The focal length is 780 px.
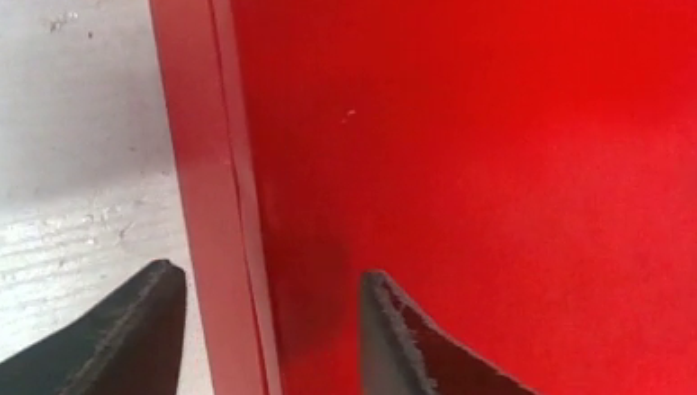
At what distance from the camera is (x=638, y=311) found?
0.684 ft

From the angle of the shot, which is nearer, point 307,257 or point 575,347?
point 307,257

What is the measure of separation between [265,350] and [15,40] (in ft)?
0.310

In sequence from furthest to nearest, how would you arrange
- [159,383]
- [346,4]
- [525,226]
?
[525,226] > [346,4] > [159,383]

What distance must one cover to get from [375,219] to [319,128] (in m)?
0.024

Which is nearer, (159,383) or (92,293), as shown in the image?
(159,383)

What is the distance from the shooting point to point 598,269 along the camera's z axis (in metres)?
0.197

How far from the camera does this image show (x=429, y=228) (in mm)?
169

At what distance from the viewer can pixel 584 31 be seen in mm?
173

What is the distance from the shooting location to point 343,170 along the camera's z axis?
156 millimetres

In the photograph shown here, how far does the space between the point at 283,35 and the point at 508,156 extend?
0.060m

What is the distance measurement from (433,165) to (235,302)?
5.6cm

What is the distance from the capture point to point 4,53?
18.0 cm

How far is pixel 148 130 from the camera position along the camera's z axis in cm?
20.2

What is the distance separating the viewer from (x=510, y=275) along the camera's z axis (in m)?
0.184

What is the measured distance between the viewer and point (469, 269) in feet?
0.583

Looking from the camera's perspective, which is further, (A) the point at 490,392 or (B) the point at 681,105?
(B) the point at 681,105

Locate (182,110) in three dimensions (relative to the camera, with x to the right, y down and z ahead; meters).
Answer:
(-0.040, -0.021, 0.185)

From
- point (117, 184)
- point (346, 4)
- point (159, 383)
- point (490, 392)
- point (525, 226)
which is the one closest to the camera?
point (490, 392)

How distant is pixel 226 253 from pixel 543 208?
7.3 centimetres

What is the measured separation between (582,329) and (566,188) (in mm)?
40

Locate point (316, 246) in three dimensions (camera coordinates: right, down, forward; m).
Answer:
(-0.007, 0.010, 0.158)

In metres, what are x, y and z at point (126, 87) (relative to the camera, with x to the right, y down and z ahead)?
(-0.057, -0.028, 0.196)
